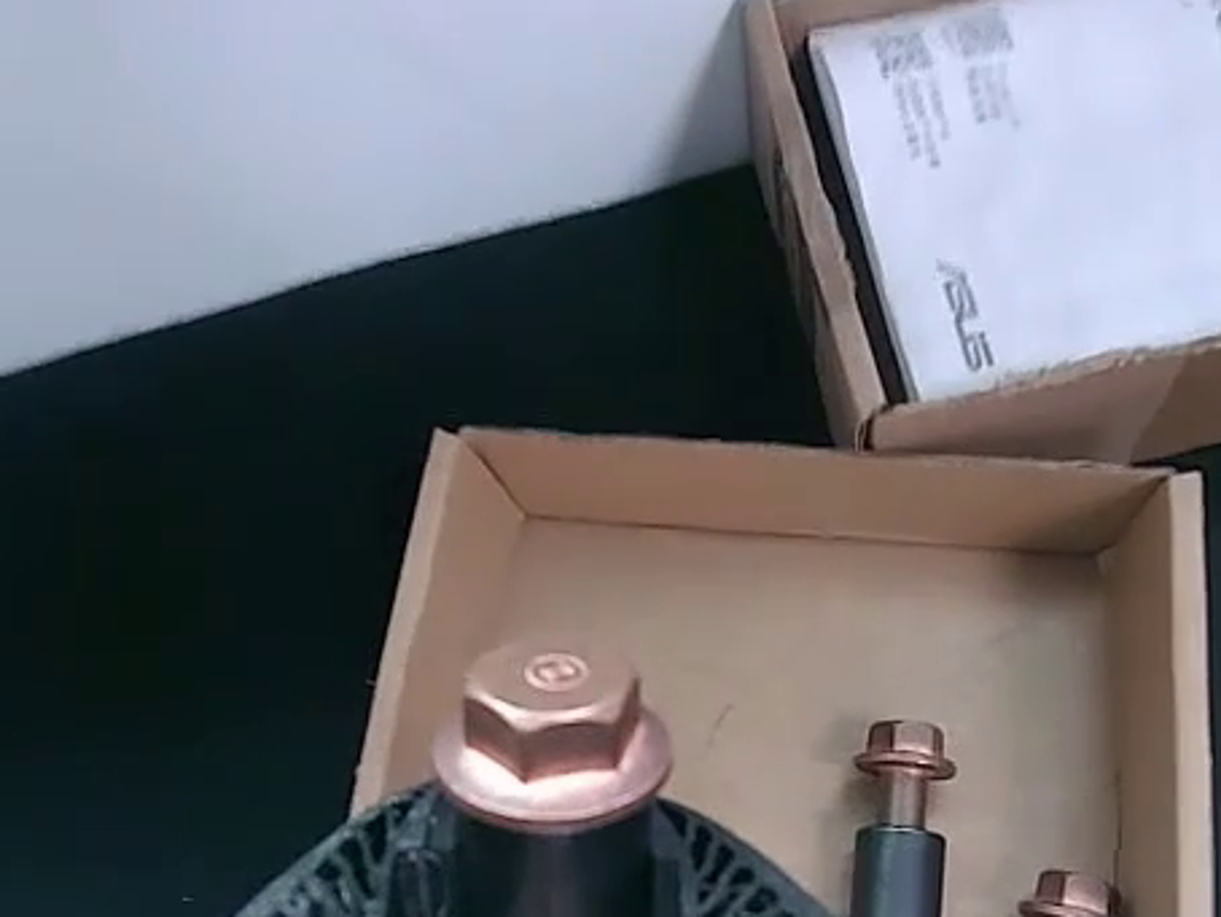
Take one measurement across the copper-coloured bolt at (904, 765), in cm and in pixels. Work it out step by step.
Physical span ≈ 2.0 cm
Endpoints: (904, 722), (904, 826)
Span in pixels = 826 - 722 = 104 px
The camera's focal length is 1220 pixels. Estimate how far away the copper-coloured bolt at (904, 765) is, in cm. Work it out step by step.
Depth = focal length × physical span / span in pixels = 1220 × 2.0 / 104 = 23.5 cm
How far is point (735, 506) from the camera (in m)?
0.268
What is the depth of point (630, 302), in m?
0.315
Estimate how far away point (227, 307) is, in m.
0.340
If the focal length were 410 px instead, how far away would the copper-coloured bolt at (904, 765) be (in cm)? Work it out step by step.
Depth = focal length × physical span / span in pixels = 410 × 2.0 / 104 = 7.9 cm
